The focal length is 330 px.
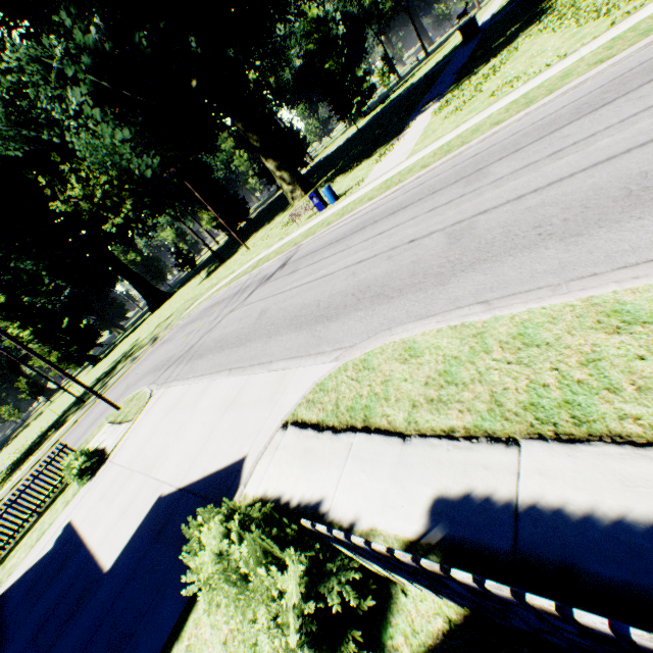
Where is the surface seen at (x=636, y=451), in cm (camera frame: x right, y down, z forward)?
(256, 103, 270)

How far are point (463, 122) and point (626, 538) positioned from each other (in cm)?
1533

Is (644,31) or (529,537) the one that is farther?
(644,31)

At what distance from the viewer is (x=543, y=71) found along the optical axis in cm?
1152

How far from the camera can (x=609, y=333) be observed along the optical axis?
139 inches

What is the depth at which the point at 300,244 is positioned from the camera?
57.2ft

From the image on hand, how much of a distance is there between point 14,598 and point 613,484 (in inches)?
545

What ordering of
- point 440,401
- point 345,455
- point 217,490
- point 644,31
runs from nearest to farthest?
point 440,401 → point 345,455 → point 217,490 → point 644,31

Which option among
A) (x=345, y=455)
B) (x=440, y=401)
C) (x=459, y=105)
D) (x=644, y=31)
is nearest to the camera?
(x=440, y=401)

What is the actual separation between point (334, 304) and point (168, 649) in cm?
718

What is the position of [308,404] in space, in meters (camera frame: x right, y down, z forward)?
(-0.34, 1.49, 6.23)

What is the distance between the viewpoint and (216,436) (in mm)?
7848

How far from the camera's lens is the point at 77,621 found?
6.23 m

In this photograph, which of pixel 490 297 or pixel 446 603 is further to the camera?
pixel 490 297

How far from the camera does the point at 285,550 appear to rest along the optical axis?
3477mm

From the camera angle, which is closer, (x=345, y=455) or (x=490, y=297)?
(x=345, y=455)

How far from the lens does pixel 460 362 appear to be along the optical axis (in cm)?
456

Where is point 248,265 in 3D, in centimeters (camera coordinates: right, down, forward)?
(-567, -441, 2373)

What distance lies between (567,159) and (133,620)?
1154cm

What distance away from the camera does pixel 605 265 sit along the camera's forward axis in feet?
14.1

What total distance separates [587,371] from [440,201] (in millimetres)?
7302

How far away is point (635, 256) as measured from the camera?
412 centimetres

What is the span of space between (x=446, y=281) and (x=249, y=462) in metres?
5.17
